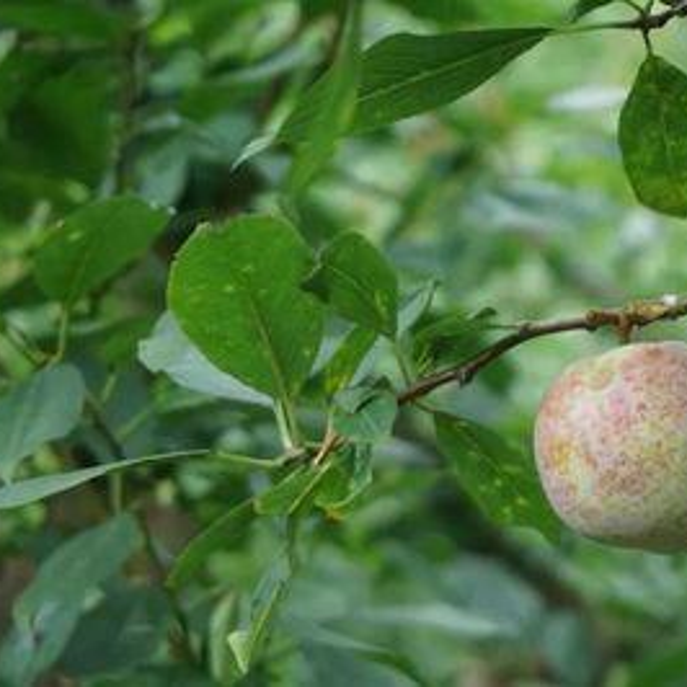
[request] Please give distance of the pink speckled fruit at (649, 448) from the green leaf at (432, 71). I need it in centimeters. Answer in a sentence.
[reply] From the pink speckled fruit at (649, 448) to the green leaf at (432, 71) it is 9.7 centimetres.
